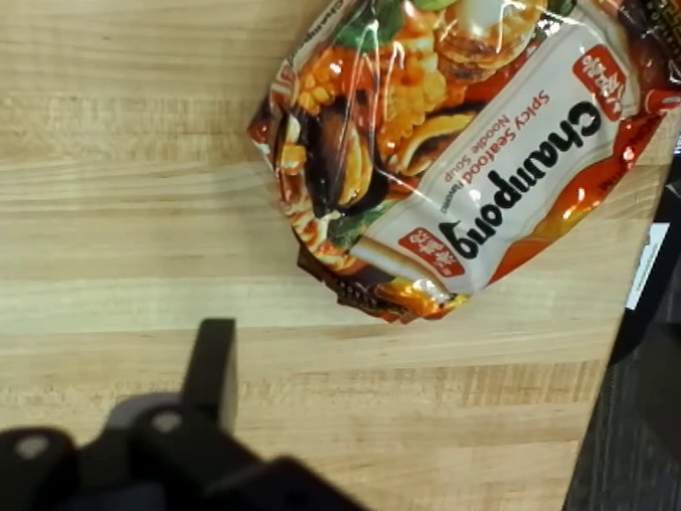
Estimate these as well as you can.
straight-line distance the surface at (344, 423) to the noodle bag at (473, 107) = 17.9 cm
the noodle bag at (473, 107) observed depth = 26.1 cm
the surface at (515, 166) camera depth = 27.5 cm
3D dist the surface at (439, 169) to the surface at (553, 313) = 13.2 cm
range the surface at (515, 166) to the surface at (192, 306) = 14.7 cm
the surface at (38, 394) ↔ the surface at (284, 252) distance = 12.8 cm
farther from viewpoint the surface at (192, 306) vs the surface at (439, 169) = the surface at (192, 306)
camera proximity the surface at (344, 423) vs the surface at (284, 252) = the surface at (284, 252)
